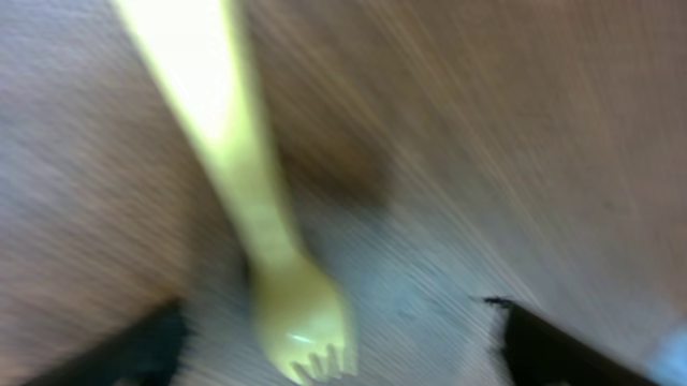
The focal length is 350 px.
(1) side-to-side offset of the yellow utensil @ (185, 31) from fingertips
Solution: Laterally, the yellow utensil @ (185, 31) lies away from the gripper tips by 1.3 inches to the left.
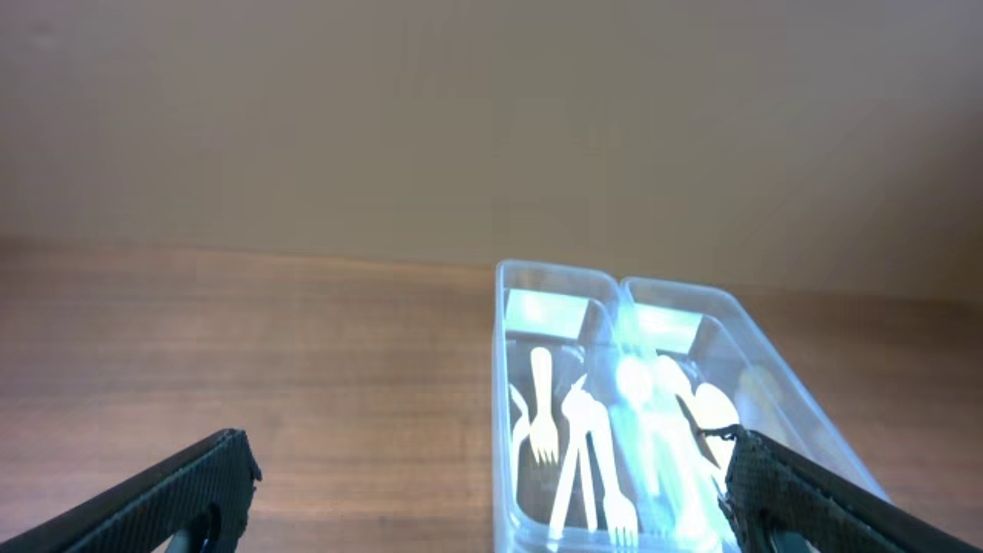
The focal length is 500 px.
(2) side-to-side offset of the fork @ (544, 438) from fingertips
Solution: Laterally, the fork @ (544, 438) lies away from the gripper tips by 1.9 inches to the right.
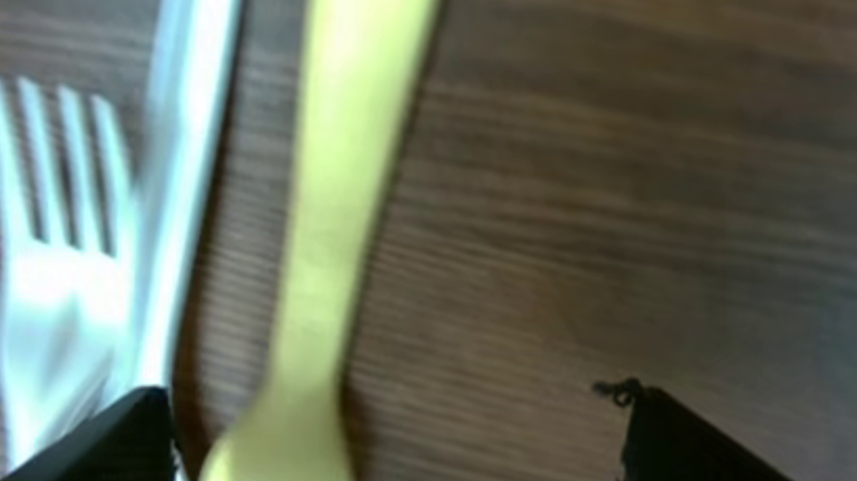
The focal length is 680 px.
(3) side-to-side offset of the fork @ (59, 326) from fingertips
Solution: Laterally, the fork @ (59, 326) lies away from the gripper tips by 2.4 inches to the left.
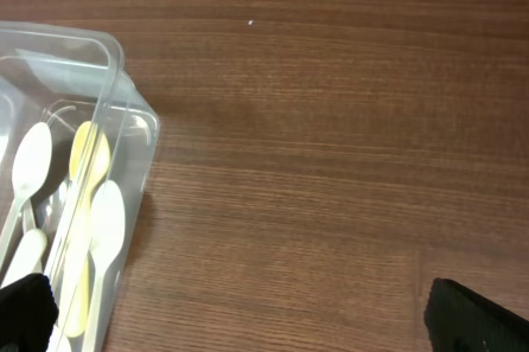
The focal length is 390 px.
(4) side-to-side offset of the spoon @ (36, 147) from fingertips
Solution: Laterally, the spoon @ (36, 147) lies away from the gripper tips by 6.4 inches to the left.
